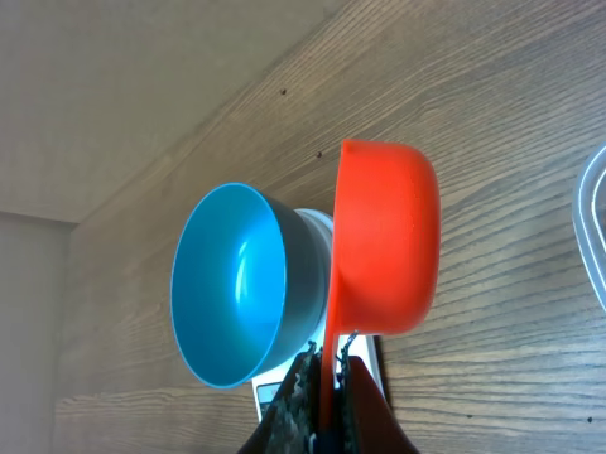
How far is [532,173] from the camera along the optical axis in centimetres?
27.3

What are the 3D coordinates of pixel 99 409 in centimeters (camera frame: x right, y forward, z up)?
(-35.2, 74.5, -31.7)

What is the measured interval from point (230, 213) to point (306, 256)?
0.11 metres

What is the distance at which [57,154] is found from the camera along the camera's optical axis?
69.5cm

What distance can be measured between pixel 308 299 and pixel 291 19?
327 millimetres

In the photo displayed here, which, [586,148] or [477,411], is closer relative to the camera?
[586,148]

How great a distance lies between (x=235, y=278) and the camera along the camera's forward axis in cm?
42.7

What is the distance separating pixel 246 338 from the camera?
39.7 centimetres

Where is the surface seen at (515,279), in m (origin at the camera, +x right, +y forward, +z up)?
(0.148, 0.272, -0.036)

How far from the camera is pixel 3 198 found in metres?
0.82

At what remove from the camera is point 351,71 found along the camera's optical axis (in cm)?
41.9

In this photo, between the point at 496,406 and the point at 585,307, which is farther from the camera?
the point at 496,406

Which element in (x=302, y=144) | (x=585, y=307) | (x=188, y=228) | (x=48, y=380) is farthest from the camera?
(x=48, y=380)

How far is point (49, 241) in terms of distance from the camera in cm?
99.0

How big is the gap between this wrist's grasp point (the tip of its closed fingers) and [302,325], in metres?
0.22

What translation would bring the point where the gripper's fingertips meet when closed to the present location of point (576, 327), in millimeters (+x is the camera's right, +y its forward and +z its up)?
(162, 146, -28)

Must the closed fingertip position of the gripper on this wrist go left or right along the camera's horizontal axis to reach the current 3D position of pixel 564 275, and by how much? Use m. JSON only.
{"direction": "right", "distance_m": 0.160}

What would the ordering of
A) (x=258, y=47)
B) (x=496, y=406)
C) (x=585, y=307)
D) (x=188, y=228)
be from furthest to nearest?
(x=258, y=47)
(x=188, y=228)
(x=496, y=406)
(x=585, y=307)

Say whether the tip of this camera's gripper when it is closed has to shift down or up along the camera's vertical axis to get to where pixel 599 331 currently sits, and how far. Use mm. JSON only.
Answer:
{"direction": "down", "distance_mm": 29}

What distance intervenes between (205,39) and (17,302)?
75.7 cm

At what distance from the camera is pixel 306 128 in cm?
45.8

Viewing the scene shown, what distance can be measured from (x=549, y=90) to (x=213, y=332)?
1.142 ft

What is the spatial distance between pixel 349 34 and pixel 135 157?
44.8cm

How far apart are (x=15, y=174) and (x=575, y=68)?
832 mm

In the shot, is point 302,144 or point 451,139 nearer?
point 451,139

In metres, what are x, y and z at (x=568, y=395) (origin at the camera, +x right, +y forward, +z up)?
(0.164, 0.238, -0.104)

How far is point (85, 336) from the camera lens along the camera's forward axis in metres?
0.85
